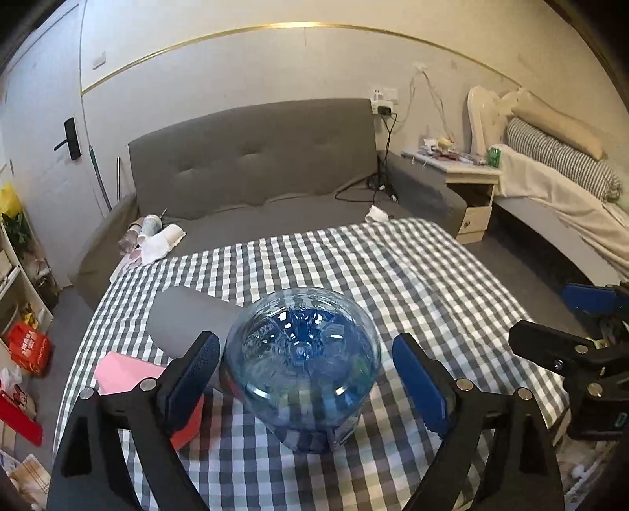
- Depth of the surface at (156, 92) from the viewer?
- 29.4 in.
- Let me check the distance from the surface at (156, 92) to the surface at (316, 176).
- 35.8 in.
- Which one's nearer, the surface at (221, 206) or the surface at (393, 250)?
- The surface at (393, 250).
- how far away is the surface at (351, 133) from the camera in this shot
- 38.0 in.
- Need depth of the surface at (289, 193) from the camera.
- 41.1 in.
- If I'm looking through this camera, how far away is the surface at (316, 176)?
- 40.5 in.
